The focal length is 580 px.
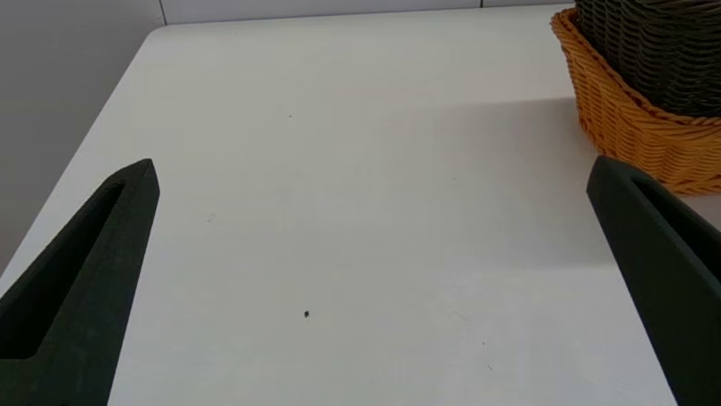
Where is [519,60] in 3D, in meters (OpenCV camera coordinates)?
(0.167, -0.150, 0.608)

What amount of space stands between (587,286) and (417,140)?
19.1cm

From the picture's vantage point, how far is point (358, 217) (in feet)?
1.409

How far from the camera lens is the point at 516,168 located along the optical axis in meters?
0.473

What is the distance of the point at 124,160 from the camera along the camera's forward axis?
484 mm

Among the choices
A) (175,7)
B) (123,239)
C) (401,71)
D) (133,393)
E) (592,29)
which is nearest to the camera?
(123,239)

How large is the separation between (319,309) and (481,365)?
0.104 metres

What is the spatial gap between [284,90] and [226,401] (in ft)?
1.093

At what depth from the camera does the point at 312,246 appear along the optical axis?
0.407 metres

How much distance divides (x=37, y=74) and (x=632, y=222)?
0.770 metres

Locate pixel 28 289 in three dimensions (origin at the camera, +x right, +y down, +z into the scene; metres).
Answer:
(-0.048, 0.012, 0.080)

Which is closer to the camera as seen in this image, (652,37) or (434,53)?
(652,37)

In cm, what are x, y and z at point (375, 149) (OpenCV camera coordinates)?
(1.2, -4.6, 49.3)

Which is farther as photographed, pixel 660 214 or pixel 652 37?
pixel 652 37

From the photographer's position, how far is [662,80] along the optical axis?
37.9 cm

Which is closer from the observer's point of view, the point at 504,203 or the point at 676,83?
the point at 676,83

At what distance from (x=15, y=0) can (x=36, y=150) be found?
218mm

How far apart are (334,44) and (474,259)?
339 mm

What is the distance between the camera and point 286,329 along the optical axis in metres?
0.354

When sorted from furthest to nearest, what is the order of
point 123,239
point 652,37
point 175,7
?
point 175,7 > point 652,37 > point 123,239

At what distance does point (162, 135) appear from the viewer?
0.511 metres

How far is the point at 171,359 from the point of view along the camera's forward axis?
33.9 cm

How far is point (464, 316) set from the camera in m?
0.363
